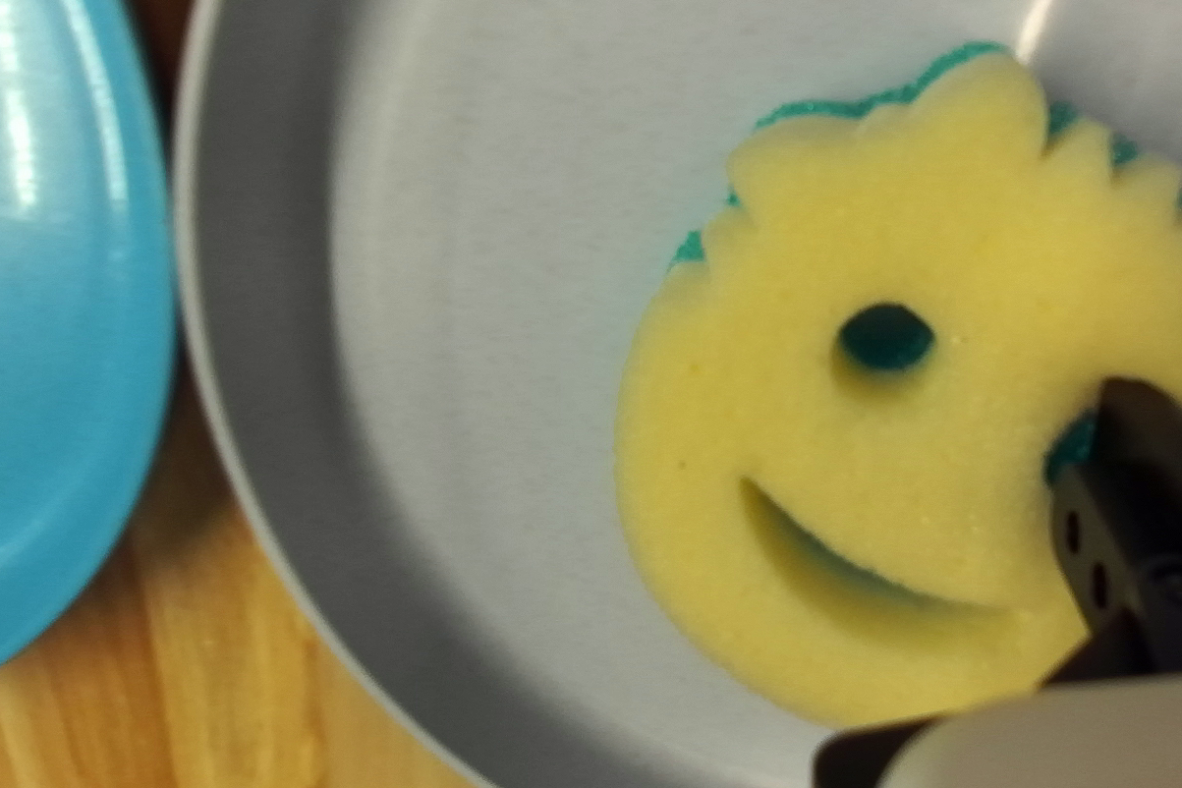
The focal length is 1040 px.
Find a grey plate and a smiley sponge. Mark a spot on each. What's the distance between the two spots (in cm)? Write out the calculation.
Grey plate: at (469, 109), depth ≈ 16.7 cm
Smiley sponge: at (953, 263), depth ≈ 14.5 cm
Offset in the image plane ≈ 7.9 cm
Depth offset = 16.7 - 14.5 = 2.2 cm
Straight-line distance = sqrt(offset in the image plane^2 + depth offset^2) = sqrt(7.9^2 + 2.2^2) = 8.2 cm
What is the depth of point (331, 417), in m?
0.19
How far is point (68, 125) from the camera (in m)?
0.17
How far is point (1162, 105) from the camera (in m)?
0.17
